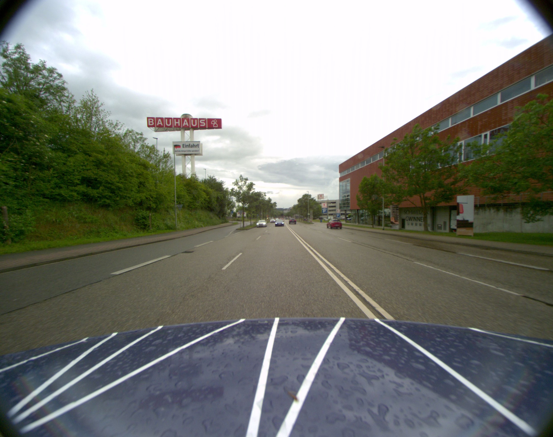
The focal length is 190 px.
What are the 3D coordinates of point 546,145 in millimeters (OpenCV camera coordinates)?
(13157, -3679, 9505)

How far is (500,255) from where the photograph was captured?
8699mm

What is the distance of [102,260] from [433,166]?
25.2 metres

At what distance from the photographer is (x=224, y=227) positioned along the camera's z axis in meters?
33.9

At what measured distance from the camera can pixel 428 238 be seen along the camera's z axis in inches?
586

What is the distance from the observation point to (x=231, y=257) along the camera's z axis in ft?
29.0

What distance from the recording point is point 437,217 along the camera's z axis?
28.8 meters

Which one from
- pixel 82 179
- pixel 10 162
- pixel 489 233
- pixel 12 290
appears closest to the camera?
pixel 12 290

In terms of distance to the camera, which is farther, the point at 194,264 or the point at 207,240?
the point at 207,240

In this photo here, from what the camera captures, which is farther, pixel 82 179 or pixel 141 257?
pixel 82 179

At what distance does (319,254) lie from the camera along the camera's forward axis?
27.9ft

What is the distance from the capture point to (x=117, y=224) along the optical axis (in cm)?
1572

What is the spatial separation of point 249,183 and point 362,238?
20614 millimetres

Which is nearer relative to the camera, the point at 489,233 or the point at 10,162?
the point at 10,162

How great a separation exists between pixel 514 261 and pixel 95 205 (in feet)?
79.0

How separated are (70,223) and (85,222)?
0.96 m

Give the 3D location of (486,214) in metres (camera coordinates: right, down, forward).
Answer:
(20.58, -0.58, 19.12)

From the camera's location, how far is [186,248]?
461 inches

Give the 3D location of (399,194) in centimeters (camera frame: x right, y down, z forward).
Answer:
(1149, -241, 1825)

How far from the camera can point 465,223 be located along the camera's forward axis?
14775mm

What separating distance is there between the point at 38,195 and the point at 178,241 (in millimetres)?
7852

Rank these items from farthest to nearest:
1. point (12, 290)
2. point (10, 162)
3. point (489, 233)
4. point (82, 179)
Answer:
1. point (489, 233)
2. point (82, 179)
3. point (10, 162)
4. point (12, 290)

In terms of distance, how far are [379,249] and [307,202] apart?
5616 centimetres
